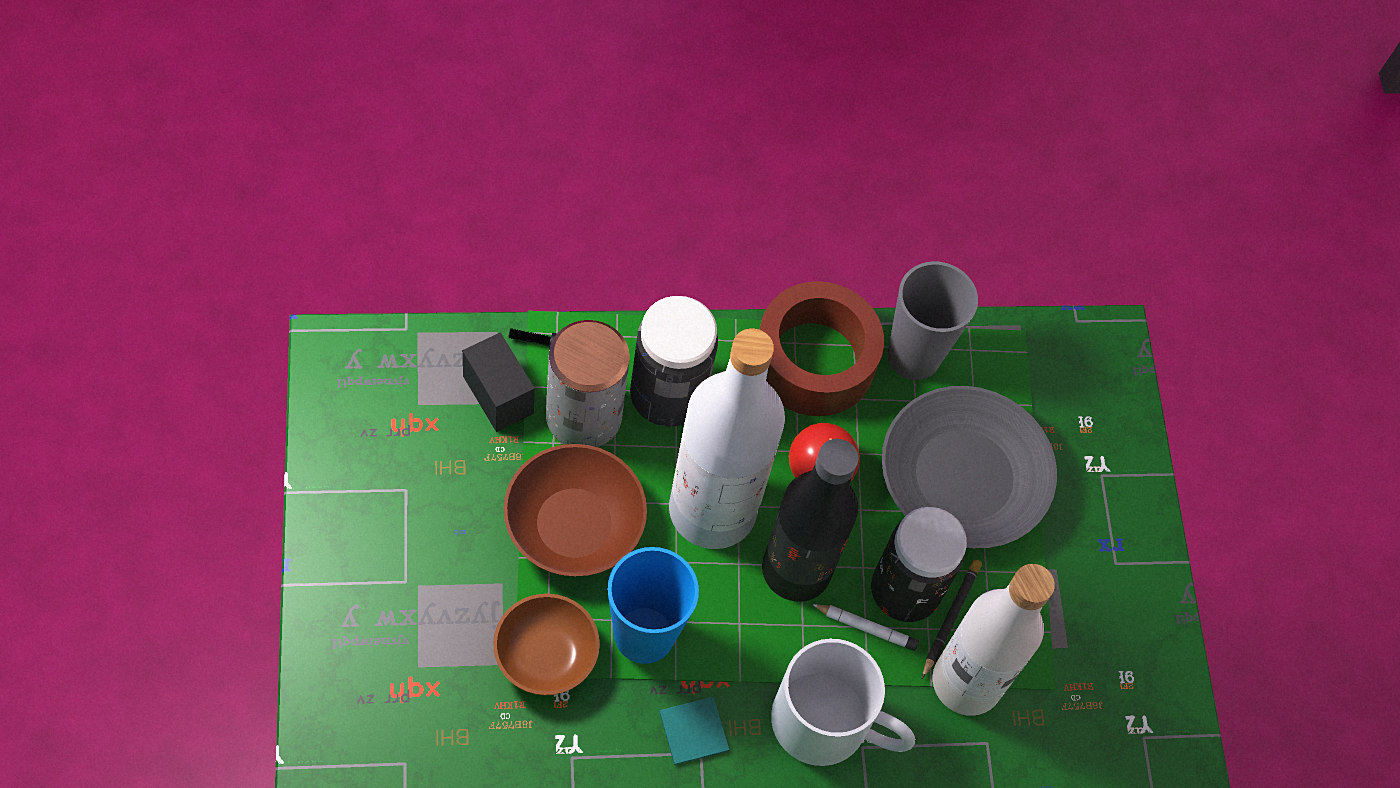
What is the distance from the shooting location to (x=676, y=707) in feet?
5.354

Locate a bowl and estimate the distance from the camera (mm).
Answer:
(546,644), 1644 mm

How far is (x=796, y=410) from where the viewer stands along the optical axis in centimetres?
175.9

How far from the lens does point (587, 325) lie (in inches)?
64.69

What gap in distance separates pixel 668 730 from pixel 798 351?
370mm

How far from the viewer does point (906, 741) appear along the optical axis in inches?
62.08

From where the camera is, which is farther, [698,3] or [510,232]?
[698,3]

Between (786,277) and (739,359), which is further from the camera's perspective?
(786,277)

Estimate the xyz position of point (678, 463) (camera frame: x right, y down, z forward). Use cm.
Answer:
(-1.7, 5.6, 162.1)

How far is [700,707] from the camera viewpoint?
1.634 meters

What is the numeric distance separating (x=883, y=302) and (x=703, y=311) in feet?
4.030

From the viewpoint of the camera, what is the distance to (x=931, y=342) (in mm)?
1704

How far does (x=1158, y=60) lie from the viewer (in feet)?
10.125

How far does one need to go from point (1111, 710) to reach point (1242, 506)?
117.2cm

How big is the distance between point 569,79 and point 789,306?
1309mm

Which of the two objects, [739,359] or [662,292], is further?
[662,292]

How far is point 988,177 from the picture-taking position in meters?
2.963

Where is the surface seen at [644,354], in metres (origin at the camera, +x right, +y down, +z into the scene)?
(-0.046, -0.033, 1.653)

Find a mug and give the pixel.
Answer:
(833, 703)
